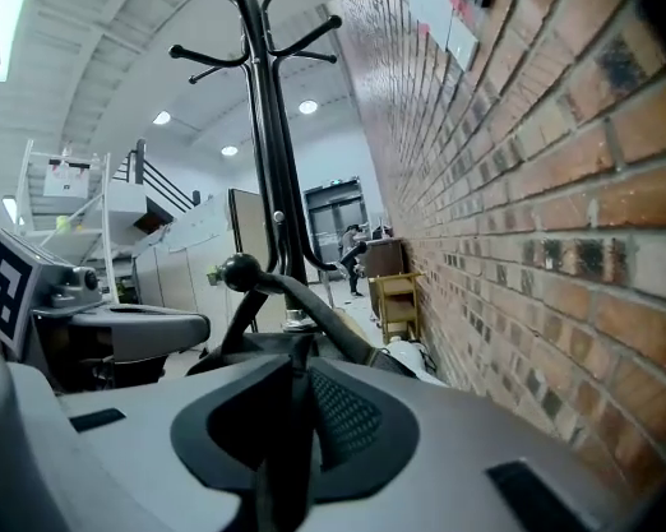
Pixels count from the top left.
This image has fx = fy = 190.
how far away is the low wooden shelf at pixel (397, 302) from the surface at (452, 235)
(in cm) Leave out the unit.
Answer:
101.8
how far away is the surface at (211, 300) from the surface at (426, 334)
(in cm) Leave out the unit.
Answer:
192.3
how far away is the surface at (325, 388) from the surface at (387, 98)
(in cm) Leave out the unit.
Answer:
149.3
